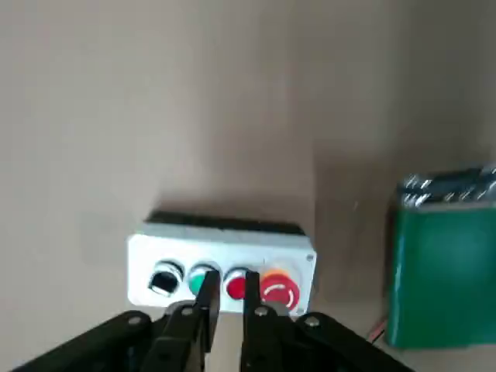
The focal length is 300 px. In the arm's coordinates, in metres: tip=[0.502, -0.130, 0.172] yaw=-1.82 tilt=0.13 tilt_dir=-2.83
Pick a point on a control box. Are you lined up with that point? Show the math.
Control box: at (221, 249)
Going straight down, the gripper lands at: (232, 198)
Error right in the image ≈ -0.012 m
Error up in the image ≈ -0.030 m
Image right, in the arm's axes = (cos(yaw), sin(yaw)) = (cos(-1.82), sin(-1.82)) = (-0.247, -0.969)
Image up, in the arm's axes = (-sin(yaw), cos(yaw)) = (0.969, -0.247)
Move = error right * image right + error up * image up = -0.012 * (-0.247, -0.969) + (-0.030) * (0.969, -0.247) = (-0.026, 0.019) m
New position = tip + move = (0.502, -0.130) + (-0.026, 0.019) = (0.476, -0.111) m
Distance to move = sqrt((-0.026)^2 + 0.019^2) = 0.032 m
Lined up (within 0.02 m)? 0.032 >= 0.02, so no
